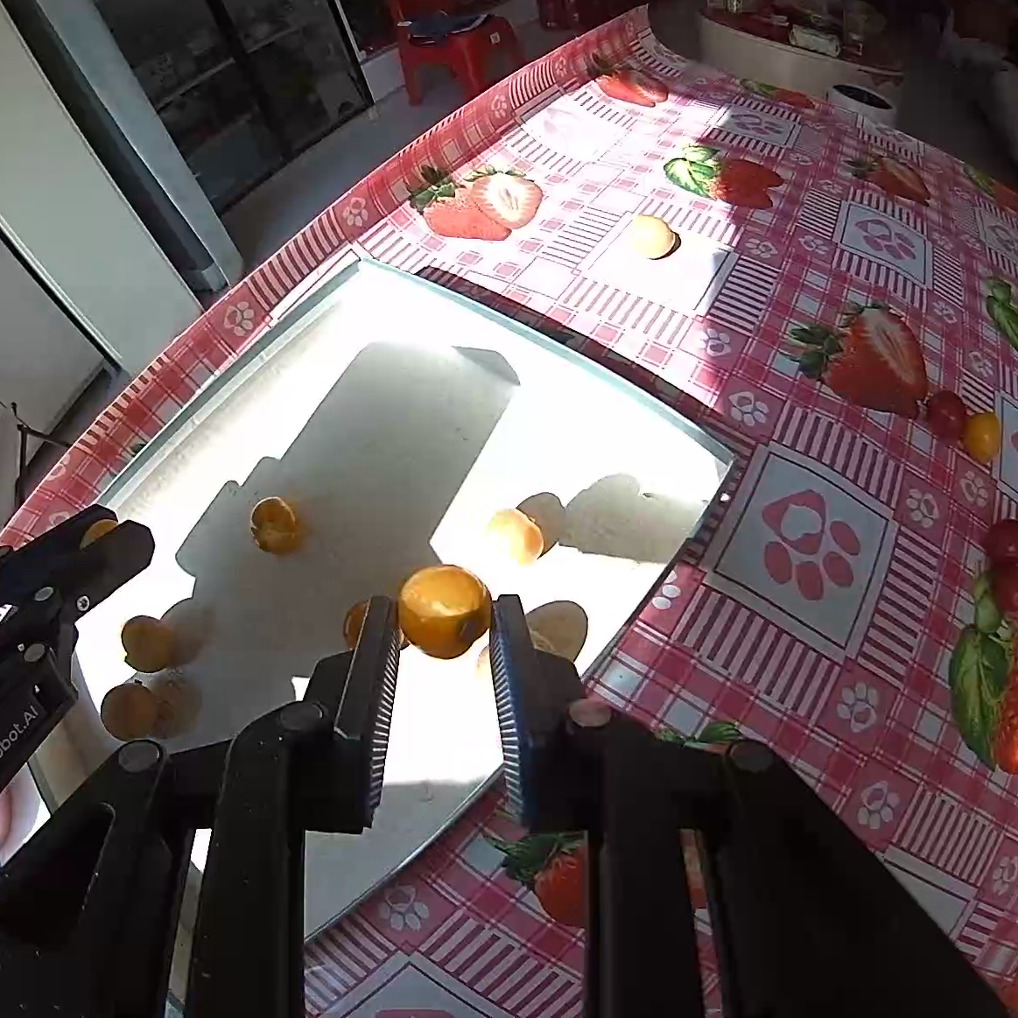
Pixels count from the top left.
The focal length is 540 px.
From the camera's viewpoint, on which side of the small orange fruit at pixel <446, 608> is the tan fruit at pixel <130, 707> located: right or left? left
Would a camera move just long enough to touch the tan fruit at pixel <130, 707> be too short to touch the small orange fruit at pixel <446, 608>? no
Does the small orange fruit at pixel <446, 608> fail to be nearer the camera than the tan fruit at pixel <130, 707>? no
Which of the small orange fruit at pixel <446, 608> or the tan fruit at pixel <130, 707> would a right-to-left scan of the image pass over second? the tan fruit
